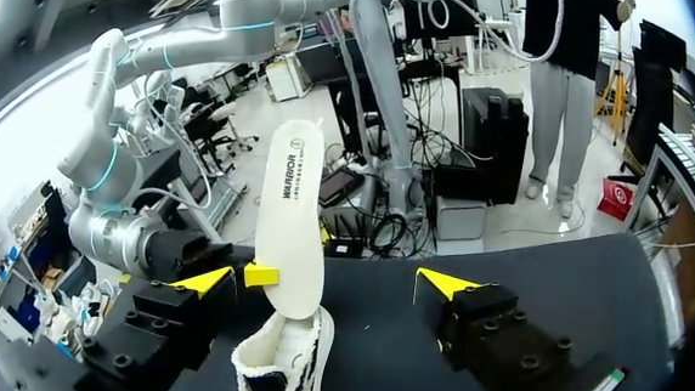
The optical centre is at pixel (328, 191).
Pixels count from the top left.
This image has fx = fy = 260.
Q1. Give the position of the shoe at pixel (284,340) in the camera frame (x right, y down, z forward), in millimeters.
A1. [-57, 217, 301]

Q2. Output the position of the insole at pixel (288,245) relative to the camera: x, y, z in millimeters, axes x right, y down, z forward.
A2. [-44, 74, 290]

